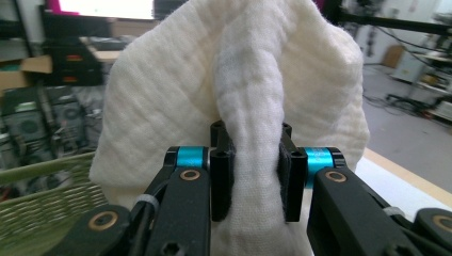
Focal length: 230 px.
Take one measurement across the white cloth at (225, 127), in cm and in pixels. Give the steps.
Actual size ≈ 16.5 cm
Opposite edges: (103, 127), (366, 127)
Apparent size = 366 - 103 = 263 px
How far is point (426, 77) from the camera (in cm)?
401.4
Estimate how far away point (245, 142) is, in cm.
8.7
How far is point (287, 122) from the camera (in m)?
0.13
